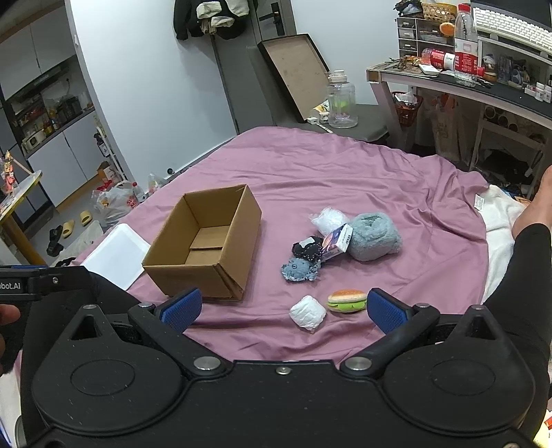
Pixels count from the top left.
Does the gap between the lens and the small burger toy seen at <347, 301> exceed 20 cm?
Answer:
Yep
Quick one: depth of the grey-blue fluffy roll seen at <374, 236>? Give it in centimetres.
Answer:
38.1
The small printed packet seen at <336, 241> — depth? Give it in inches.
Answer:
15.3
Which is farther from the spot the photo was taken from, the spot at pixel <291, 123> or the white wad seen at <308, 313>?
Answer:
spot at pixel <291, 123>
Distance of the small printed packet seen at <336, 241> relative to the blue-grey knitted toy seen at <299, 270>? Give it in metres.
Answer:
0.075
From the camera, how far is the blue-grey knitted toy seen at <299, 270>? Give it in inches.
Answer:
16.1
